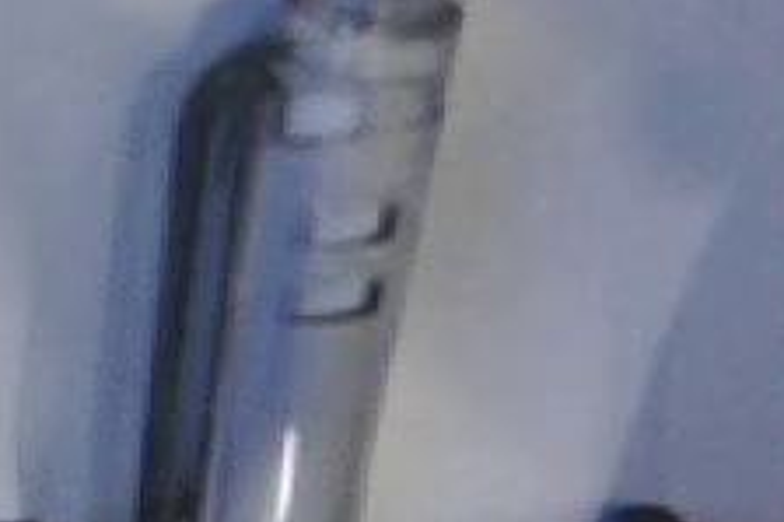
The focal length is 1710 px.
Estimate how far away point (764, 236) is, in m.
0.108
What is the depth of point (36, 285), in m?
0.116
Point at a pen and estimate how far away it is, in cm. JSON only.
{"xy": [309, 131], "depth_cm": 10.1}
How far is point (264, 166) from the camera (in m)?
0.103
